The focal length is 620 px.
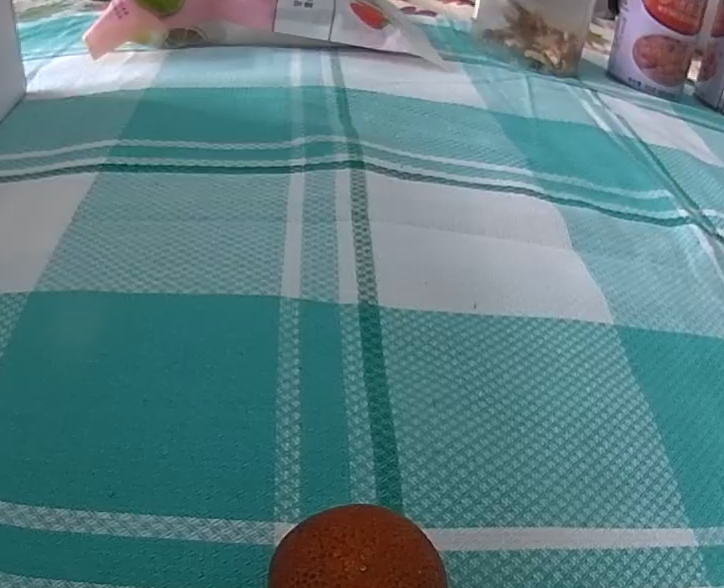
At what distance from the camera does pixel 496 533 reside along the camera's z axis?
0.125m

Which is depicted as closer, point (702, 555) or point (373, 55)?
point (702, 555)

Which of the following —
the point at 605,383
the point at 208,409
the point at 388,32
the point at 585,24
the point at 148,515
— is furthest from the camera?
the point at 585,24

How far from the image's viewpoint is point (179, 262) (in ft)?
0.602

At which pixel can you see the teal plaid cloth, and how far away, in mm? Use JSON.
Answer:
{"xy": [169, 401], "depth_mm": 141}

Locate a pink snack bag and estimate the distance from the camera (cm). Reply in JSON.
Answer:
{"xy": [229, 5], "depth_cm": 34.1}

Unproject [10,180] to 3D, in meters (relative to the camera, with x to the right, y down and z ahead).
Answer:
(-0.138, -0.053, 0.220)

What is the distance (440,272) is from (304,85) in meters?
0.164

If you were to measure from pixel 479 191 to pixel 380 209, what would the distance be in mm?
47

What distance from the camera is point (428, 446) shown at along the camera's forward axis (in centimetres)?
14.1

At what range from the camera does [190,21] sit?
0.343 meters

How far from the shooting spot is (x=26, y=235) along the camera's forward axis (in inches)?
7.47

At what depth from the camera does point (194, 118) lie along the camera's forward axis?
0.269m

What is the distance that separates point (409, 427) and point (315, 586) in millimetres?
60

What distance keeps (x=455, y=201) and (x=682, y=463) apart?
12.4 centimetres

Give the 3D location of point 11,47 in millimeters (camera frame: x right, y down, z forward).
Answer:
(-174, -143, 273)

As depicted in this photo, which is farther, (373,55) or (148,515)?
(373,55)

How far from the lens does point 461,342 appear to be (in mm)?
170

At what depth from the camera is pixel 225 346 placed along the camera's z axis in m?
0.157
